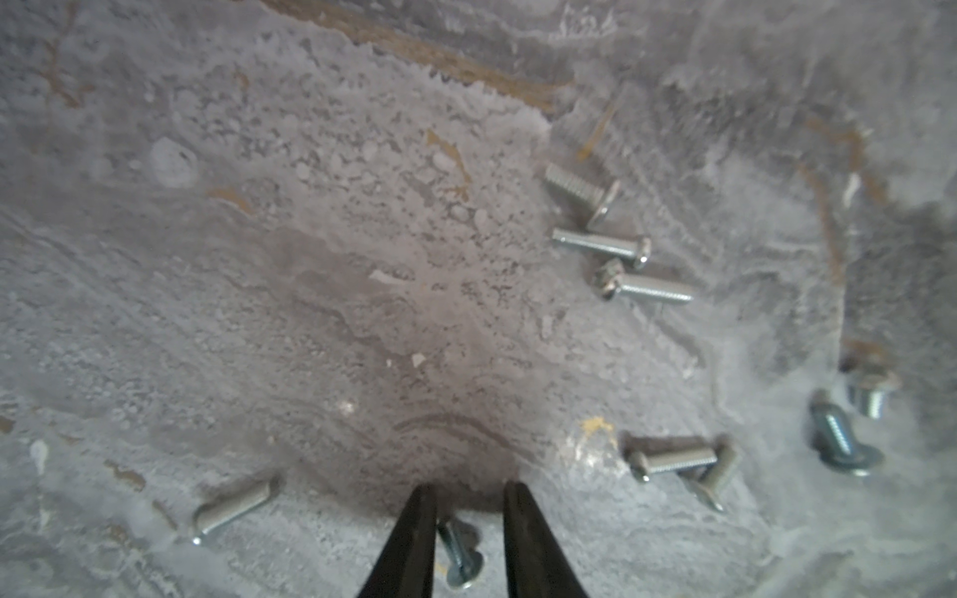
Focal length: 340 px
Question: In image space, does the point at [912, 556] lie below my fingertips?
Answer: Yes

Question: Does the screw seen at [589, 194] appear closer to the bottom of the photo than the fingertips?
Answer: No

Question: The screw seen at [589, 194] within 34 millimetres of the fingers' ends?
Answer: No

